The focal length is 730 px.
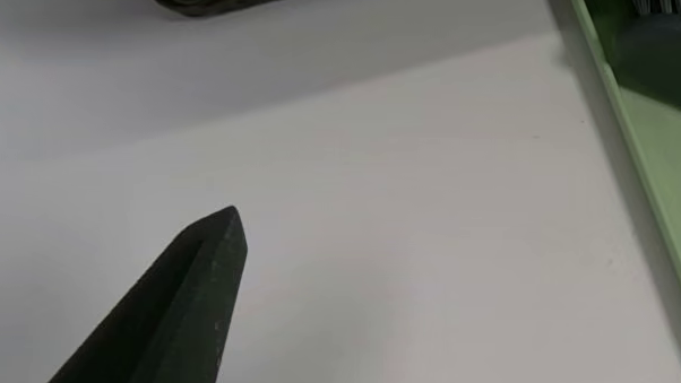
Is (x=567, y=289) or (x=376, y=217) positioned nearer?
(x=567, y=289)

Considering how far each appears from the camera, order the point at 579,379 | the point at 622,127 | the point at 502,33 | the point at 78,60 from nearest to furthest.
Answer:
1. the point at 579,379
2. the point at 622,127
3. the point at 502,33
4. the point at 78,60

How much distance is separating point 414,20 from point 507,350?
0.491ft

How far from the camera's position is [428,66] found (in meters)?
0.32

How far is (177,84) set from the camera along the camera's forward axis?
0.33 meters

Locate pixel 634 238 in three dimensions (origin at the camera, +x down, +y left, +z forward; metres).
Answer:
(0.018, -0.117, 0.277)

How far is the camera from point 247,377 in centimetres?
27.9

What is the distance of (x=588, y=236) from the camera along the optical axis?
280 mm

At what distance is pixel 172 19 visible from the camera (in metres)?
0.34

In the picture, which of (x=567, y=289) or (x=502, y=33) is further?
(x=502, y=33)

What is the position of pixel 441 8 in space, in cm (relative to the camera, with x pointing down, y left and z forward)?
(-8.0, -4.6, 32.6)

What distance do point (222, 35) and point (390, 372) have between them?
0.537 ft

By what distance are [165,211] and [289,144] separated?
0.185 feet

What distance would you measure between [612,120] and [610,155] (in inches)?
0.64

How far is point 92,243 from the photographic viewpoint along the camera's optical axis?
0.31 metres

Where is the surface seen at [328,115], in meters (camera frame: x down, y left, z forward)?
(-0.031, 0.004, 0.314)

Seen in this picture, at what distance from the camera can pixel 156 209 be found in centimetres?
30.8

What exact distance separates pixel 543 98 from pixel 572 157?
2.9 cm

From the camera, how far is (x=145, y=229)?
0.31 meters

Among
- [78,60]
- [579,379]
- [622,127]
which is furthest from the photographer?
[78,60]

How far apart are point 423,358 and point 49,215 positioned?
0.529 feet

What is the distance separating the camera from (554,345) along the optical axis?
10.50 inches

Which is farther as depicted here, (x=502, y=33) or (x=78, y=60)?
(x=78, y=60)
